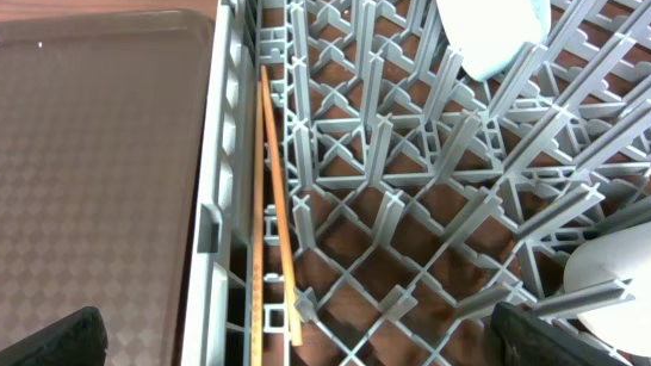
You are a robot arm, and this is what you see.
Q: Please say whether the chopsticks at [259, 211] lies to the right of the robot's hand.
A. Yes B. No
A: B
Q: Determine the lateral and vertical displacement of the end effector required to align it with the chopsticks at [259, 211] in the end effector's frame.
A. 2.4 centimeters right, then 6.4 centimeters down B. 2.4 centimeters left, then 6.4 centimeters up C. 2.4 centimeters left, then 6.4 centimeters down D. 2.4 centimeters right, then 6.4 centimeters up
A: C
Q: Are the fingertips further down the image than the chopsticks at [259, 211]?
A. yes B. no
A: A
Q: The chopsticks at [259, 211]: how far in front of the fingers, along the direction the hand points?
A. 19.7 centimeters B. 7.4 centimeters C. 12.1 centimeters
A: A
